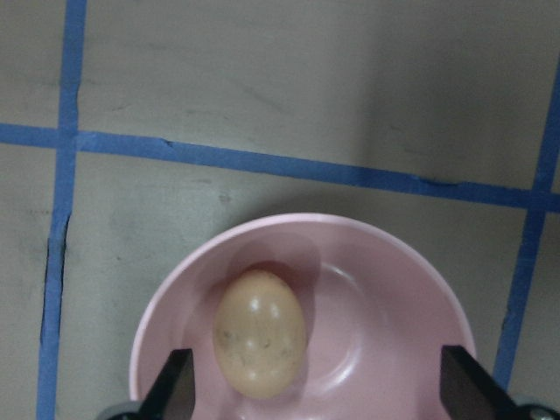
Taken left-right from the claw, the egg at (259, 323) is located 2 cm left.
